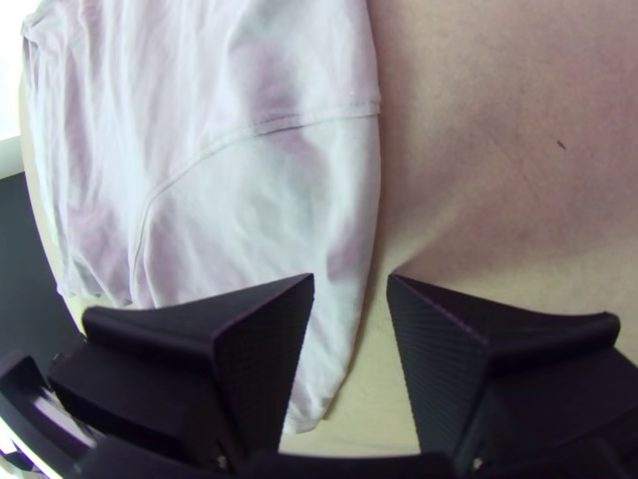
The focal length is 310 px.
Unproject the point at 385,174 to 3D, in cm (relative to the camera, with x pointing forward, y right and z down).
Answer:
(9.9, 2.2, -2.2)

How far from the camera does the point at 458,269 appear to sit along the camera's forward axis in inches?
3.92

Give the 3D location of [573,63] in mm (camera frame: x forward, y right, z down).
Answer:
(55, 76, -51)

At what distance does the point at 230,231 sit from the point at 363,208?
0.069 m

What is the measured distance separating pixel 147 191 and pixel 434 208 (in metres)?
0.162

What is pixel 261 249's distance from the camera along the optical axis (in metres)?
0.135

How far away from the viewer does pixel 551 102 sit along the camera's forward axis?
0.211 feet

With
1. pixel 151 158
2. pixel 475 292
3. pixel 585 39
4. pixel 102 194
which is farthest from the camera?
pixel 102 194

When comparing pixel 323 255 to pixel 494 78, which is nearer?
pixel 494 78

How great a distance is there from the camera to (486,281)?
9.6cm

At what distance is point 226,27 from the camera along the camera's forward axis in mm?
102

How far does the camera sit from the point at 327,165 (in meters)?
0.103

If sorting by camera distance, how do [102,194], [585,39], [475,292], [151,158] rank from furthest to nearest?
[102,194] > [151,158] > [475,292] > [585,39]

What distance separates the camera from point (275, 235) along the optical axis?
5.05 inches

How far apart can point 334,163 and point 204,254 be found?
94 mm

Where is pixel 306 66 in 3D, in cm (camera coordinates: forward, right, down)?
(9.3, -0.6, -5.9)

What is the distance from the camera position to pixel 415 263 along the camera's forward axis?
0.349 feet

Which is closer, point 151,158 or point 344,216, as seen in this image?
point 344,216

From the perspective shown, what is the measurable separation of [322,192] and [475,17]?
8.0 centimetres

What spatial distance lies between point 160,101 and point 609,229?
0.207 metres

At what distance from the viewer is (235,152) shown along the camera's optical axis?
4.77 inches

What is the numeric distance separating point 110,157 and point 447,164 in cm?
22.0

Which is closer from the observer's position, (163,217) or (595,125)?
(595,125)
